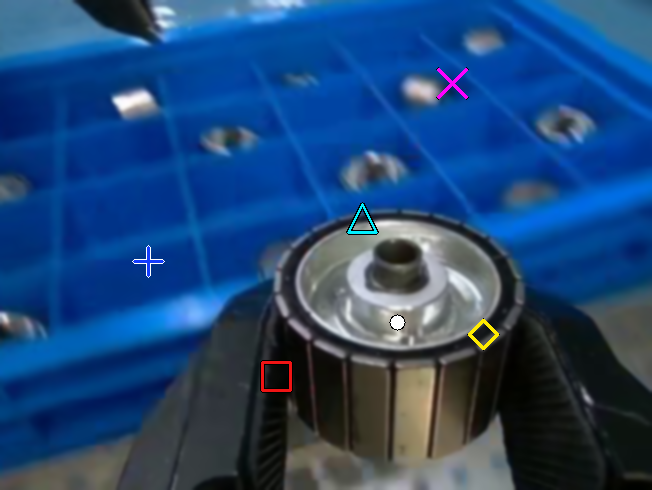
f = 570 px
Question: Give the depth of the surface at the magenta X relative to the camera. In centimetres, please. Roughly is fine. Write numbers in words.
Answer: thirty-two centimetres

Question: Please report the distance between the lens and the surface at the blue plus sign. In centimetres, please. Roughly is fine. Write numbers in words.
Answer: twenty-four centimetres

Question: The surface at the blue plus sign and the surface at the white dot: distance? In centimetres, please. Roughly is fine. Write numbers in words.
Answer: eighteen centimetres

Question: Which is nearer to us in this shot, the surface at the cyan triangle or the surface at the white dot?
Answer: the surface at the white dot

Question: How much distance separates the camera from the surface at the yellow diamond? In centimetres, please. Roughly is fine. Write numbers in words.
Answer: eight centimetres

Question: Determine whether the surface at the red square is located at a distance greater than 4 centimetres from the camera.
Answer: yes

